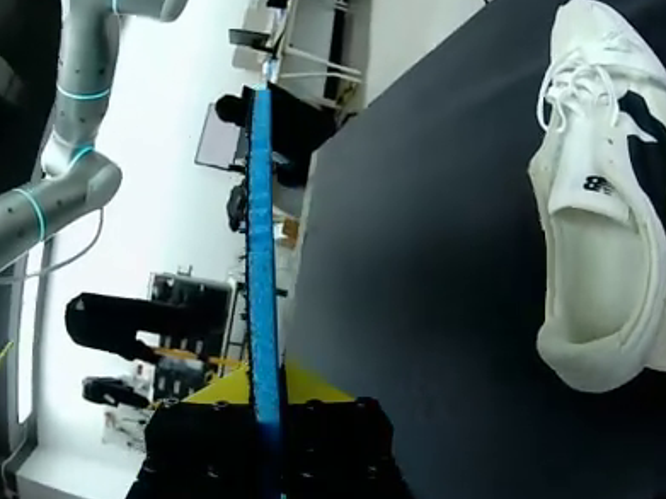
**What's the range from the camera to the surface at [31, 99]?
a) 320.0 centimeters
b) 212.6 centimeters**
b) 212.6 centimeters

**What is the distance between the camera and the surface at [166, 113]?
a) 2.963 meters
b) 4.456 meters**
a) 2.963 meters

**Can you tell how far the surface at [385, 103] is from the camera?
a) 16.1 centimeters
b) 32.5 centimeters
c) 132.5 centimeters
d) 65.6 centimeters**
d) 65.6 centimeters

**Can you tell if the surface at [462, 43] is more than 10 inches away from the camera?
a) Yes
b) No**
a) Yes

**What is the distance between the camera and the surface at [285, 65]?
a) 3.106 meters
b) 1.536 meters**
a) 3.106 meters

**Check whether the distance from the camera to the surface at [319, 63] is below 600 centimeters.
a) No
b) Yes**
b) Yes

